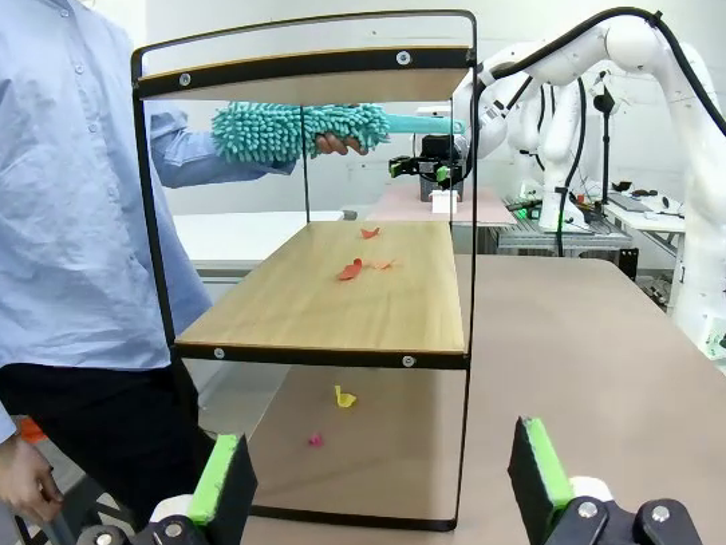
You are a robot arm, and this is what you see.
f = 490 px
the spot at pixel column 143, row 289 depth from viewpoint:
23 inches
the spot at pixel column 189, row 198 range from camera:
84 inches
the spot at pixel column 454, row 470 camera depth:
16 inches
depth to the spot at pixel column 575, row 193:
95 inches
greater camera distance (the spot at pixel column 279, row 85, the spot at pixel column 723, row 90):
the spot at pixel column 723, row 90
